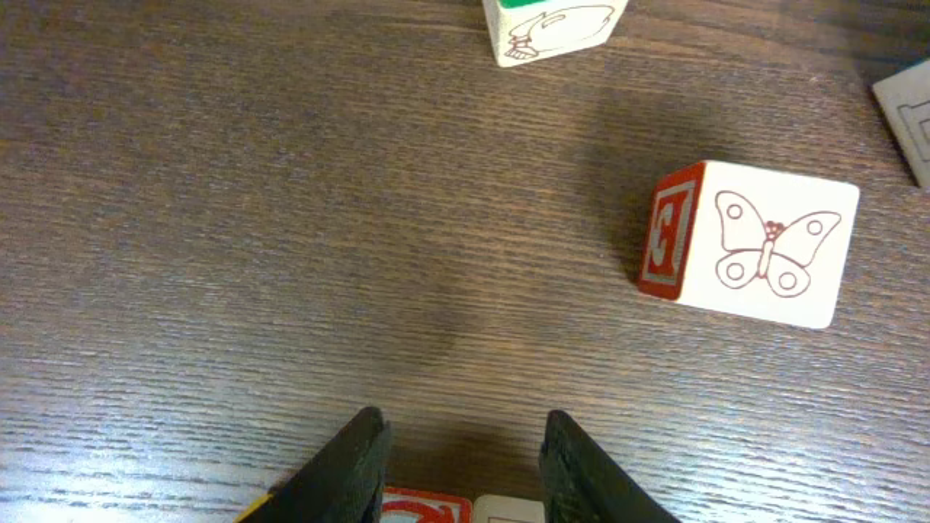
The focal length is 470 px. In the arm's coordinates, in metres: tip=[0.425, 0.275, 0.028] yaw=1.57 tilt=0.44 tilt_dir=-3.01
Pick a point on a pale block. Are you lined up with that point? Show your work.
Pale block: at (750, 225)
Spot straight below the gripper: (469, 387)
Gap right in the image: about 0.060 m
Gap up in the image: about 0.042 m
Image right, in the arm's axes = (cos(yaw), sin(yaw)) = (cos(1.57), sin(1.57)) = (0.001, 1.000)
Image up, in the arm's axes = (-sin(yaw), cos(yaw)) = (-1.000, 0.001)
Move = gap right * image right + gap up * image up = 0.060 * (0.001, 1.000) + 0.042 * (-1.000, 0.001) = (-0.042, 0.060) m
Goal = tip + move = (0.425, 0.275) + (-0.042, 0.060) = (0.383, 0.335) m
Distance to move = sqrt((-0.042)^2 + 0.060^2) = 0.073 m
Lined up (within 0.02 m)? 0.073 >= 0.02, so no
